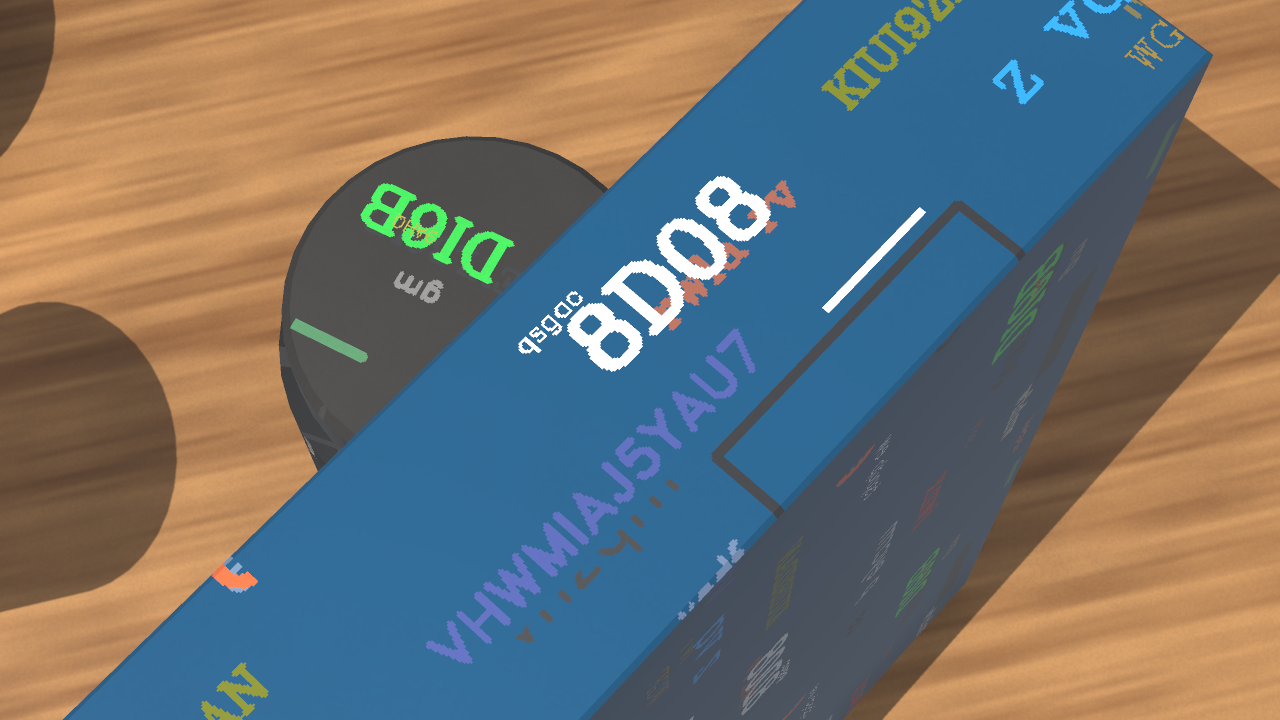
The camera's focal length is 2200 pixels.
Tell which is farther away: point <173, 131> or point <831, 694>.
Point <173, 131>
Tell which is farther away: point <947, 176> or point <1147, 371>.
Point <1147, 371>
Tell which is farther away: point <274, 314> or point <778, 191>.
Point <274, 314>
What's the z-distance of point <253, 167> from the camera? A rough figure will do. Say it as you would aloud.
Sixty-one centimetres
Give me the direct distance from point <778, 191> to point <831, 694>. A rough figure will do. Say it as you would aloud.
Twenty-one centimetres
